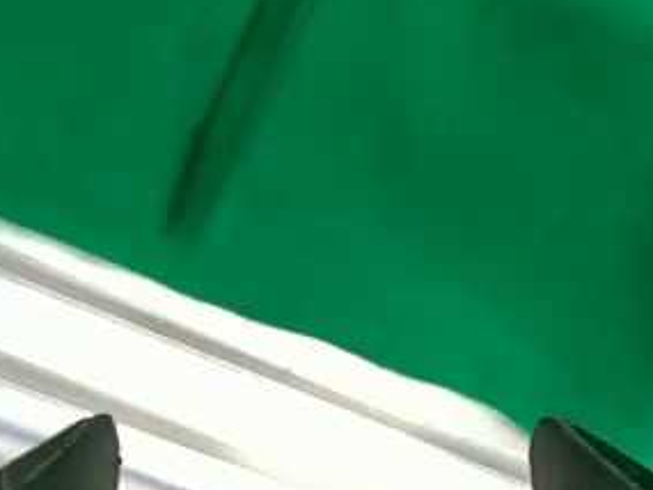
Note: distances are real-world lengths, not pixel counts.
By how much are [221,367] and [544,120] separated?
0.099 meters

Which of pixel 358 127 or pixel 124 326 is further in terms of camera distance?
pixel 124 326

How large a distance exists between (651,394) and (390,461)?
72 mm

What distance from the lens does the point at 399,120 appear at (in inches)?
7.83

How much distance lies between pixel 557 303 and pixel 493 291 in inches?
0.65

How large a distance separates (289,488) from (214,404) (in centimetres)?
3.5

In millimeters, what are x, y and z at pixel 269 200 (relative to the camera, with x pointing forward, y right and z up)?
(205, -13, 10)

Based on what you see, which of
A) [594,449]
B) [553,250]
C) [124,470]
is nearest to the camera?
[594,449]

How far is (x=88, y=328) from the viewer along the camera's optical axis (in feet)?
0.726

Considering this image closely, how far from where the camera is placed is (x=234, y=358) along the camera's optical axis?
22.8 centimetres

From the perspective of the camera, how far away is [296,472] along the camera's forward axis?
24.5 cm

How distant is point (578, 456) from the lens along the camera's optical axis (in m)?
0.123

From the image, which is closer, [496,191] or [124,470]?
[496,191]

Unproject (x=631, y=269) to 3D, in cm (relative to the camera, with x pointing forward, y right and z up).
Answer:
(21.8, 7.4, -0.6)

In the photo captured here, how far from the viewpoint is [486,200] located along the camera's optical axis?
20.8cm

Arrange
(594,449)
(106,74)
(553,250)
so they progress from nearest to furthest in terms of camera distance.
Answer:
(594,449)
(106,74)
(553,250)

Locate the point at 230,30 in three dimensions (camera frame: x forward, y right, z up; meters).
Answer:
(0.191, -0.020, 0.044)

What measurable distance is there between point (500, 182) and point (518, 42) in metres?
0.031

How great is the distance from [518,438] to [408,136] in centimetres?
9.5

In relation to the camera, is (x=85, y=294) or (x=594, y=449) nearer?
(x=594, y=449)

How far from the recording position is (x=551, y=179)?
8.13 inches

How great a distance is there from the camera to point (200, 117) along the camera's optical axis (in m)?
0.199

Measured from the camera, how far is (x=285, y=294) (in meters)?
0.218
